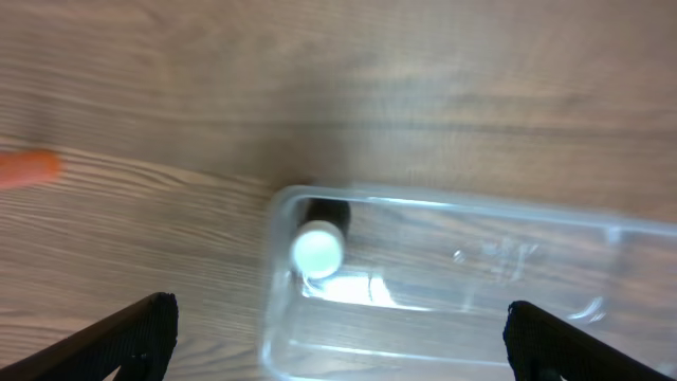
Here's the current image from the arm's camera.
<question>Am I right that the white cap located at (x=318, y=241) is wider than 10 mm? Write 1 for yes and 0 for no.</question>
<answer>1</answer>
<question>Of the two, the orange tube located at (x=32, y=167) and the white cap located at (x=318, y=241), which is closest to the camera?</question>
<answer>The white cap.</answer>
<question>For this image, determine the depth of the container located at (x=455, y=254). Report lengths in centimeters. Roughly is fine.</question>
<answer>32 cm.</answer>
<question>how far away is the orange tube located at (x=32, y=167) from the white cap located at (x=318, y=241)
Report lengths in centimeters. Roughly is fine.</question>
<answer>25 cm.</answer>
